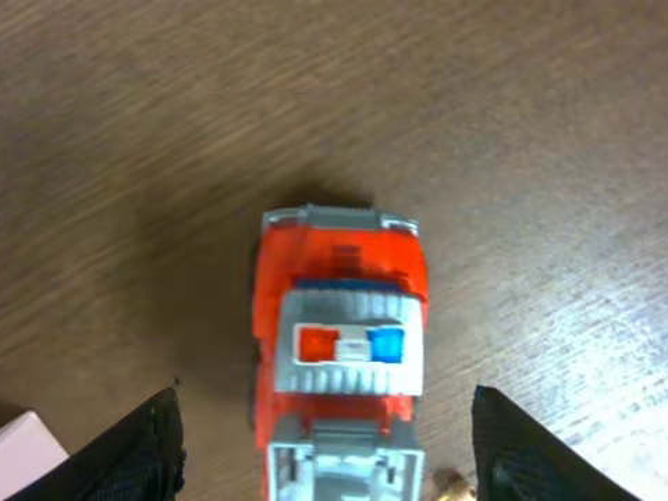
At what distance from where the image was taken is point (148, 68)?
0.169m

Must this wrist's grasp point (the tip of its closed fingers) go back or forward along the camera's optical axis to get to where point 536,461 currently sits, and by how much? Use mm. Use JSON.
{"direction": "back", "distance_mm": 26}

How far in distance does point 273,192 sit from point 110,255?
0.232ft

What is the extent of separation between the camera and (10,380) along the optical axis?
0.601ft

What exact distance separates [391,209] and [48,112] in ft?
0.458

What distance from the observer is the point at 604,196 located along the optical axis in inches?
7.51

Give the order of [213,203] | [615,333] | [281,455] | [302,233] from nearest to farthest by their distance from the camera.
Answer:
[281,455]
[302,233]
[213,203]
[615,333]

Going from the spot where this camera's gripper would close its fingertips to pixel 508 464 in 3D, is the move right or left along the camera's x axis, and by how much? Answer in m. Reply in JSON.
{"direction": "right", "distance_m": 0.034}

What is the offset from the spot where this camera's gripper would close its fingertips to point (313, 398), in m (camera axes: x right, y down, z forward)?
(-0.001, 0.006, 0.027)

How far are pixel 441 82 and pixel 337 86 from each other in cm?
4.1

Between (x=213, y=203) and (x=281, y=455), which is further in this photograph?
(x=213, y=203)

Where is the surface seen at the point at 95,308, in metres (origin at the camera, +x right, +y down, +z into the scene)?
(-0.098, 0.024, 0.181)

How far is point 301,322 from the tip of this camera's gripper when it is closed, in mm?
31

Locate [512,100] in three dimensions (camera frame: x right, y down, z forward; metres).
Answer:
(0.071, -0.060, 0.182)

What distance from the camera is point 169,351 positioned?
0.186 meters

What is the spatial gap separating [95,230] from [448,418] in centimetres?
17.0

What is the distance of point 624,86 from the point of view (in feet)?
0.606

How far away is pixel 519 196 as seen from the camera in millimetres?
188

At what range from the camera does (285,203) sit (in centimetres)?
18.0

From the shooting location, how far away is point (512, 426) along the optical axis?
0.077m

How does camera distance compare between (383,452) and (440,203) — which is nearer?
(383,452)

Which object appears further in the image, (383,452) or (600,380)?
(600,380)

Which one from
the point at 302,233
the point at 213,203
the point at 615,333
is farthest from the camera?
the point at 615,333

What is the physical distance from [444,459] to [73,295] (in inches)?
6.91

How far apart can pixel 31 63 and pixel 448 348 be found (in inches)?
7.94

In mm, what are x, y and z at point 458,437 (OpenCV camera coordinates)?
(55, 83, 203)

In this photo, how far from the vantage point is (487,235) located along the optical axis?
0.189 m
